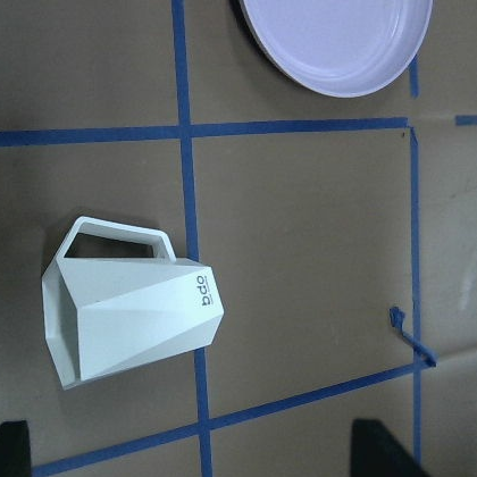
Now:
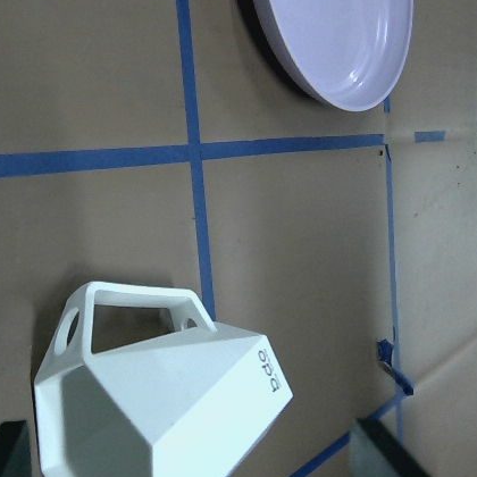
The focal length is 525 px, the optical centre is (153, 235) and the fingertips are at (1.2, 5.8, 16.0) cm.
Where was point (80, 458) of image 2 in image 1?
[66, 331]
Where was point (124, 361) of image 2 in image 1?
[85, 264]
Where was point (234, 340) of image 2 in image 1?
[181, 266]
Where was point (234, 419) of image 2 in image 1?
[159, 314]
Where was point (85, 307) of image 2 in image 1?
[71, 231]
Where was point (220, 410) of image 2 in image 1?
[146, 305]
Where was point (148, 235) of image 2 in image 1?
[138, 191]
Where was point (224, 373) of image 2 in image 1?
[157, 283]
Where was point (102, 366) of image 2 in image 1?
[67, 264]
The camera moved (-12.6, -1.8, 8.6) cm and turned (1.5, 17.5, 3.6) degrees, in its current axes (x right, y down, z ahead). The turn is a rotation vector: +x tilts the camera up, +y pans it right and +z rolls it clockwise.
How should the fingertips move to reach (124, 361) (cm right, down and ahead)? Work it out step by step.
In image 1: (85, 264)
Lens distortion: small
Corrected for the turn = (85, 264) rotated by (-1.5, -17.5, -3.6) degrees = (-88, 291)
Shift in x = -88 − 124 = -212 px
Pixels from centre = -88 − 153 = -241 px
Depth = (focal length × move right − pixels from centre × move ahead) / shift = (525 × (-12.6) − (-241) × 8.6) / (-212) = (-6615 − (-2072.6)) / (-212) = -4542.4 / (-212) = 21.4 cm
Right of the camera = (x − centre x) × depth / focal length = (124 − 153) × 21.4 / 525 = -1.2 cm
Down from the camera = (y − centre y) × depth / focal length = (361 − 235) × 21.4 / 525 = 5.1 cm
Offset = (right, down, depth) − fingertips = (-1.2, 5.1, 21.4) − (1.2, 5.8, 16.0) = (-2.4, -0.7, 5.4) cm
Between the fingers? no
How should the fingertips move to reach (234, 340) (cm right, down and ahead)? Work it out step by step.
In image 1: (181, 266)
Lens distortion: small
Corrected for the turn = (181, 266) rotated by (-1.5, -17.5, -3.6) degrees = (20, 284)
Shift in x = 20 − 234 = -214 px
Pixels from centre = 20 − 153 = -133 px
Depth = (focal length × move right − pixels from centre × move ahead) / shift = (525 × (-12.6) − (-133) × 8.6) / (-214) = (-6615 − (-1143.8)) / (-214) = -5471.2 / (-214) = 25.6 cm
Right of the camera = (x − centre x) × depth / focal length = (234 − 153) × 25.6 / 525 = 3.9 cm
Down from the camera = (y − centre y) × depth / focal length = (340 − 235) × 25.6 / 525 = 5.1 cm
Offset = (right, down, depth) − fingertips = (3.9, 5.1, 25.6) − (1.2, 5.8, 16.0) = (2.7, -0.7, 9.6) cm
Between the fingers? no
